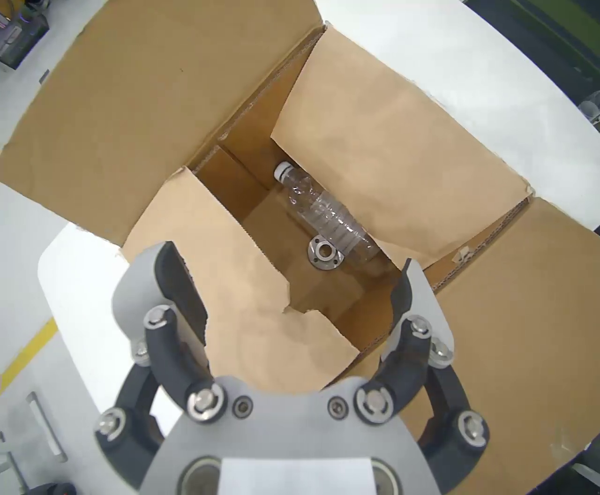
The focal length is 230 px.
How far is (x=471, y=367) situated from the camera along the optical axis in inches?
6.27

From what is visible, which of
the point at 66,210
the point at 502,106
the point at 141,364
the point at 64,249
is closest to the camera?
the point at 141,364

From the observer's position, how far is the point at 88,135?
178mm

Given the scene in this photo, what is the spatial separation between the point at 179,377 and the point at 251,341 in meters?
0.138

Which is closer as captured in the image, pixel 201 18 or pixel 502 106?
pixel 201 18

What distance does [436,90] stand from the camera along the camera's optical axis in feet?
1.076

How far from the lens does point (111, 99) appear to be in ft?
0.563

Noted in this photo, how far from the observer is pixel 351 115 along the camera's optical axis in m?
0.214

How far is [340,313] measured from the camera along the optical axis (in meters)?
0.338

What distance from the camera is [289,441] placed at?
5.2cm

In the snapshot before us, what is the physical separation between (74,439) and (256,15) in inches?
81.93

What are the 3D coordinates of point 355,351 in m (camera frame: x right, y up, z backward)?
(0.049, -0.078, -0.172)

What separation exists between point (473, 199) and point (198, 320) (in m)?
0.226

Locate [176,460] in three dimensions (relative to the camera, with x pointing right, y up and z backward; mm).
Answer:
(-28, -51, -50)

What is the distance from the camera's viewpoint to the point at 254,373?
7.54 inches

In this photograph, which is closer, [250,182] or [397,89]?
[397,89]

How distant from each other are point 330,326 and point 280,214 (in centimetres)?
22.5

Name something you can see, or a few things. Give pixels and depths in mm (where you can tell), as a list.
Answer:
- bottle [327,214]: 316 mm
- metal ring [323,254]
- box [140,93]: 178 mm
